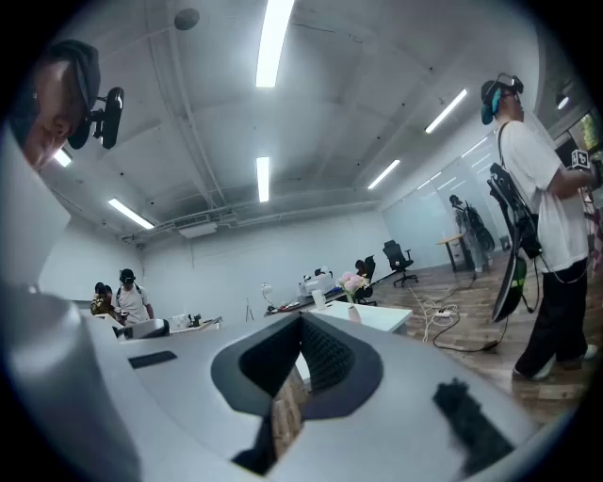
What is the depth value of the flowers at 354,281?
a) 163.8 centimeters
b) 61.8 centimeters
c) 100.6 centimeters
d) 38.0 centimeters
b

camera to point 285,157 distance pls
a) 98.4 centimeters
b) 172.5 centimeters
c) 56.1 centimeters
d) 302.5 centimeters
d

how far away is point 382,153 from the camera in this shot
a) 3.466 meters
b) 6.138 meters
a

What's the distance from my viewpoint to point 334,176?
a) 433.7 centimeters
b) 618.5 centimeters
a

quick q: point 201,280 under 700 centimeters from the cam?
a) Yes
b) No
a

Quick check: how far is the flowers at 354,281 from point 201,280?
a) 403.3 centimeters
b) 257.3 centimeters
a

